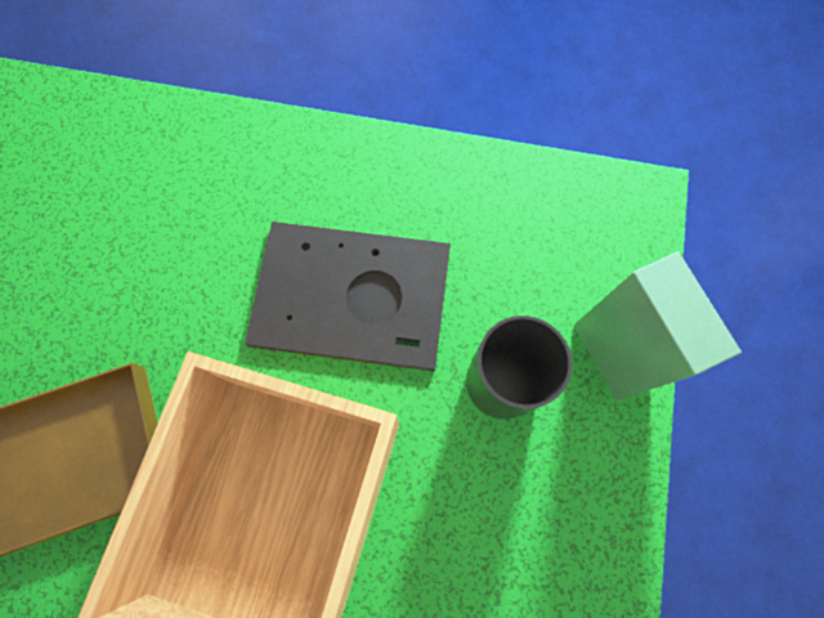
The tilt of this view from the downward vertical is 16 degrees.
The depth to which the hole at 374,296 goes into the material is 0.9 cm.
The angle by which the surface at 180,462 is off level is 90 degrees.
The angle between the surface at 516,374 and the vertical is 90 degrees.
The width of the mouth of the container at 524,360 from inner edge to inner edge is 6.4 cm.
